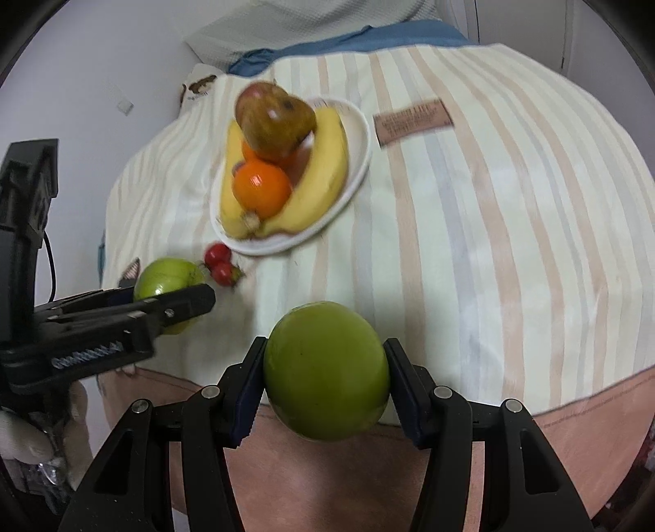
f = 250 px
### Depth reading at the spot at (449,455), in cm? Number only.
4.5

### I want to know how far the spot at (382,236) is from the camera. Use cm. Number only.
18.1

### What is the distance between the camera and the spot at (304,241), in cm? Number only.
21.4

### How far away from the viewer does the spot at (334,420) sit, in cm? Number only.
8.1

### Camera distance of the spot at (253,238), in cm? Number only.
23.6

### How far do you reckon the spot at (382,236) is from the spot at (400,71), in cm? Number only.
23.7

